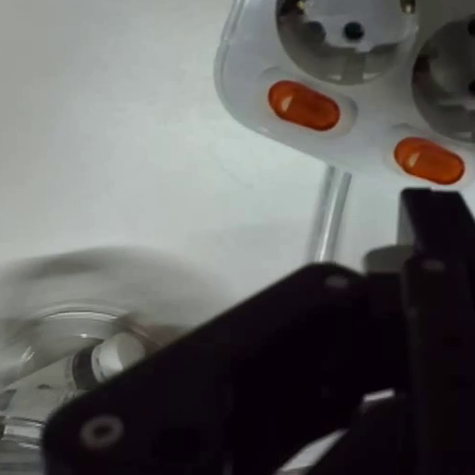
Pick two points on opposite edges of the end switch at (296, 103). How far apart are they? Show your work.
Real size ≈ 2.3 cm
Endpoints: (268, 90), (337, 123)
Size in pixels = √((337 − 268)² + (123 − 90)²) = 76 px
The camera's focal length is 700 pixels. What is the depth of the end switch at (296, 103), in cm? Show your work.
Depth = focal length × real size / size in pixels = 700 × 2.3 / 76 = 21.2 cm
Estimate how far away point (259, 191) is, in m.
0.275
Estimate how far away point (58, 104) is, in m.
0.267
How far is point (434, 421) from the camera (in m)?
0.079
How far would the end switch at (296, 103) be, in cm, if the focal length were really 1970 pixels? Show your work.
Depth = focal length × real size / size in pixels = 1970 × 2.3 / 76 = 59.6 cm
